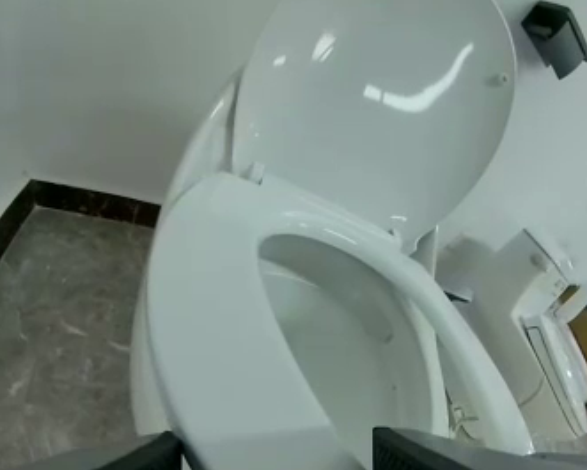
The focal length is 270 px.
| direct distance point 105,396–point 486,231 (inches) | 55.2 |
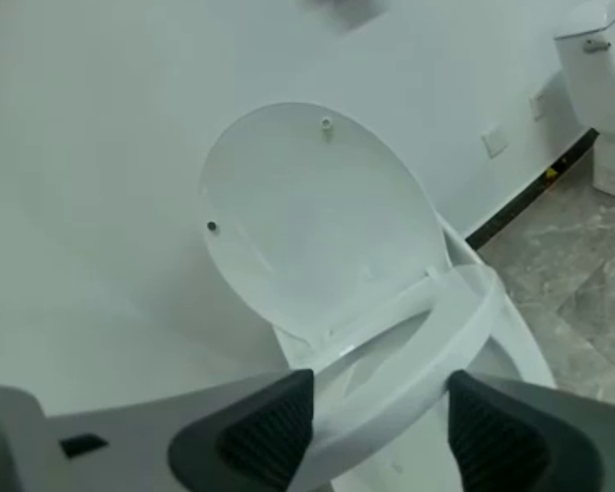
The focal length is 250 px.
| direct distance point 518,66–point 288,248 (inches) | 35.6 |
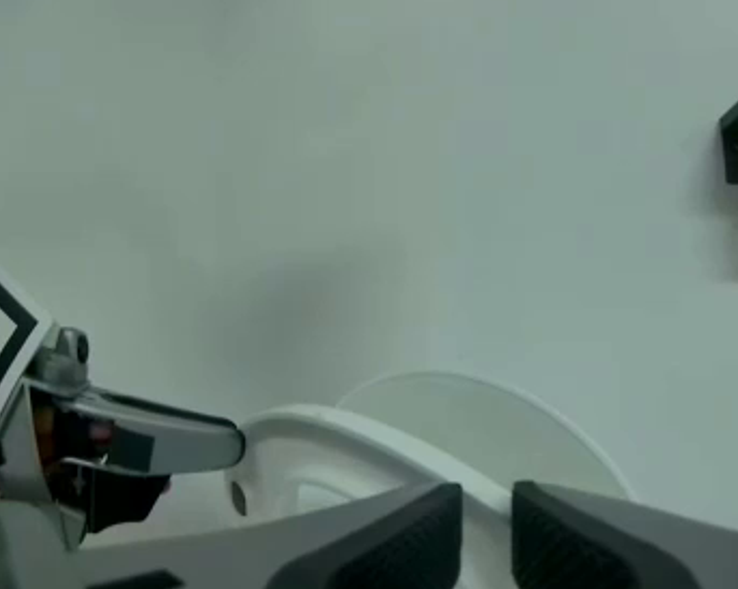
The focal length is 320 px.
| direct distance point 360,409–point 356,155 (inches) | 17.6 |
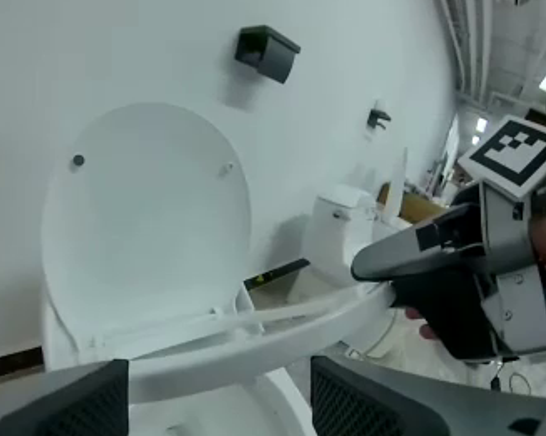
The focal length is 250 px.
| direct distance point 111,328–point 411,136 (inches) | 115.4 |
